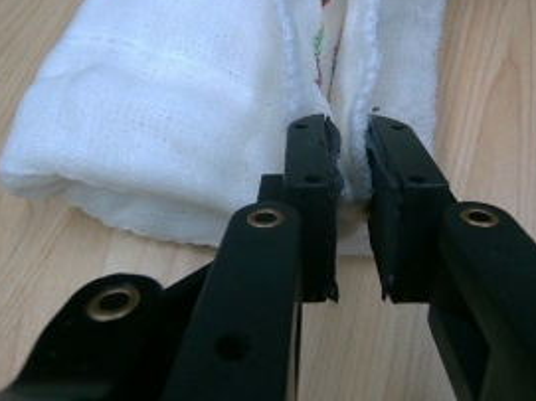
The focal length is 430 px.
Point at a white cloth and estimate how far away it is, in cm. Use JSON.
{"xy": [248, 28], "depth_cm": 14.1}
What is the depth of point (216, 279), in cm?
6.1
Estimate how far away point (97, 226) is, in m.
0.146
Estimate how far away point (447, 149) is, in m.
0.145
